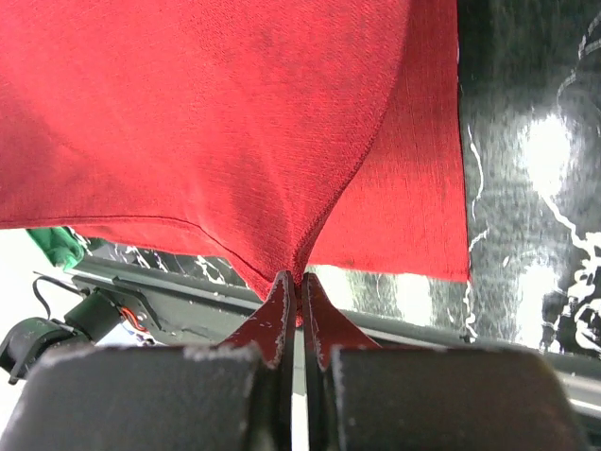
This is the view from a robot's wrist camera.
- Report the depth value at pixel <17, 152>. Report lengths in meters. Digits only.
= 0.307
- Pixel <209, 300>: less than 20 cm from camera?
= No.
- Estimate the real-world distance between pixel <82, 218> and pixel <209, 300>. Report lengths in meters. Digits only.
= 0.165
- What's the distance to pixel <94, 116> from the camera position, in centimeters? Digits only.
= 27.8
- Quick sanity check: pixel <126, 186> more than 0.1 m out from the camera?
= Yes.
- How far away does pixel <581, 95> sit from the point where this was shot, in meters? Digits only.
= 0.148
